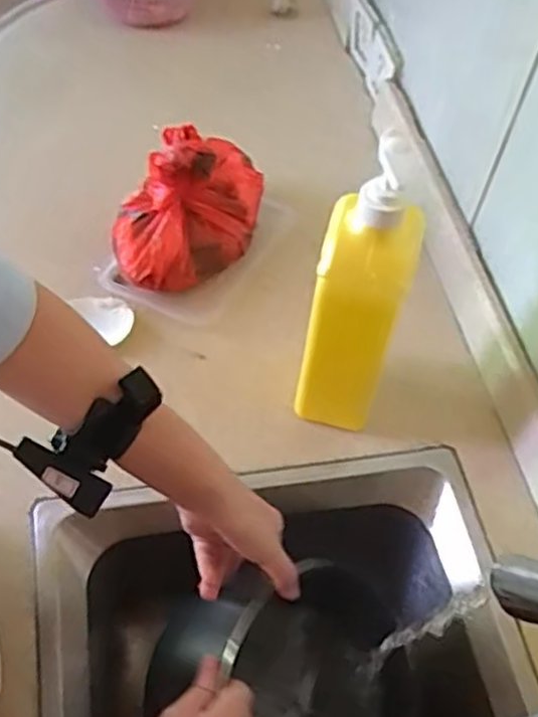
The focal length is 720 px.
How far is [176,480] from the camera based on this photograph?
0.49 m

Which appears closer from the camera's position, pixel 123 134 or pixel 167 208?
pixel 167 208

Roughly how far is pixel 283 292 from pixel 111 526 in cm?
32.1

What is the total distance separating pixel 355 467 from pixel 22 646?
33.5 centimetres

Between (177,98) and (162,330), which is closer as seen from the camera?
(162,330)

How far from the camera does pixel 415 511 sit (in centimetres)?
68.2

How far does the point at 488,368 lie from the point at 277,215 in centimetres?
30.0

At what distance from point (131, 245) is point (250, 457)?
0.25m

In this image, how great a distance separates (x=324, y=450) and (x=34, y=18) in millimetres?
788

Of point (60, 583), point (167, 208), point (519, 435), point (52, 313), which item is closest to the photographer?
point (52, 313)

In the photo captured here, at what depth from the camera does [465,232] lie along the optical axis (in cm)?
78.3

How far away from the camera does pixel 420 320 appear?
0.79m

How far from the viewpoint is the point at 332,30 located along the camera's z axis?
1.08 m

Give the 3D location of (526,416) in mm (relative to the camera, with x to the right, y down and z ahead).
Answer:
(241, 57, 680)

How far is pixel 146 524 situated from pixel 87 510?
0.14 metres

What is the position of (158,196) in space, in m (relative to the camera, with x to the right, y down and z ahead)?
(-0.113, -0.161, 0.763)

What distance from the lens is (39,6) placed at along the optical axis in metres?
1.08

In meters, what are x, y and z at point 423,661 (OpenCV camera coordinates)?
(0.146, 0.285, 0.650)

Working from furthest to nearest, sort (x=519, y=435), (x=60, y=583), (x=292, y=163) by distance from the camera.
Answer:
(x=292, y=163), (x=519, y=435), (x=60, y=583)

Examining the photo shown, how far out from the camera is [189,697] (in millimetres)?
488

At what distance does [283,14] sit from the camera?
110.7 centimetres

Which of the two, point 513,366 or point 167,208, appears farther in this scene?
point 167,208

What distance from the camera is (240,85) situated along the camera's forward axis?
1087 mm
